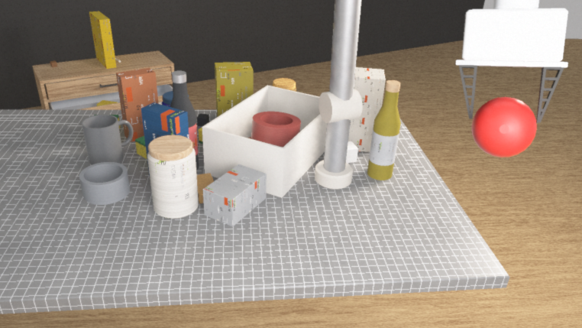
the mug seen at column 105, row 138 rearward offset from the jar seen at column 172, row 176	0.186 m
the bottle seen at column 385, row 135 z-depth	1.076 m
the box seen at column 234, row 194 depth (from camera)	0.944 m
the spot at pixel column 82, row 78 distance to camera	2.665 m
